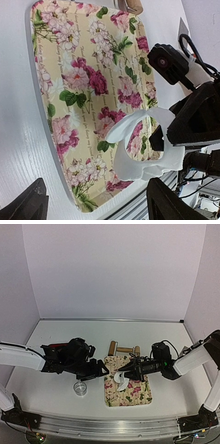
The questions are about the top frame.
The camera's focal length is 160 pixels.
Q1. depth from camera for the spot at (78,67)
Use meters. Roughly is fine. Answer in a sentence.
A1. The spot at (78,67) sits 0.19 m from the camera.

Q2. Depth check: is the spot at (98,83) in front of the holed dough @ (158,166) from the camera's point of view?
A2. No.

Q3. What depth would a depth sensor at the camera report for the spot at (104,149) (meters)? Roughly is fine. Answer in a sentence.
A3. The z-distance from the camera to the spot at (104,149) is 0.22 m.

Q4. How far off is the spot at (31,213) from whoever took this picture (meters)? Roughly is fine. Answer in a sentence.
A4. From the viewpoint of this photo, the spot at (31,213) is 0.07 m away.

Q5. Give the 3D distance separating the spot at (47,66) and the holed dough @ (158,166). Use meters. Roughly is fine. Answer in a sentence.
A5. The holed dough @ (158,166) lies at a distance from the spot at (47,66) of about 0.16 m.

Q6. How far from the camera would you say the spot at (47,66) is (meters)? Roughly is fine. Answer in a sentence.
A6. In camera coordinates, the spot at (47,66) has a depth of 0.17 m.

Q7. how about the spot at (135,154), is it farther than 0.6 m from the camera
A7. No.

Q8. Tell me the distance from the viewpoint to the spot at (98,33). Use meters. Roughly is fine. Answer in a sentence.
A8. From where the picture was taken, the spot at (98,33) is about 0.21 m away.

